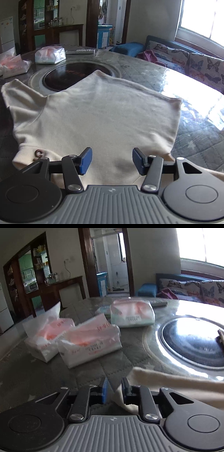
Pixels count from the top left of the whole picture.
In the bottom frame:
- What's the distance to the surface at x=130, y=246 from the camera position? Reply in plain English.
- Approximately 160 centimetres.
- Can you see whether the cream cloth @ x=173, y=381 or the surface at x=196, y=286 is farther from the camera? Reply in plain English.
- The more distant is the surface at x=196, y=286.
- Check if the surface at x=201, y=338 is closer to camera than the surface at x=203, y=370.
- no
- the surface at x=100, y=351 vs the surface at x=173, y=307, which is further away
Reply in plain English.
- The more distant is the surface at x=173, y=307.
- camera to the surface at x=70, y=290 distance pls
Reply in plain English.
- It's about 229 centimetres away.
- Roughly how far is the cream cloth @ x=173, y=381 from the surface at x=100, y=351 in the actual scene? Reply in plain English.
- It comes to 15 centimetres.
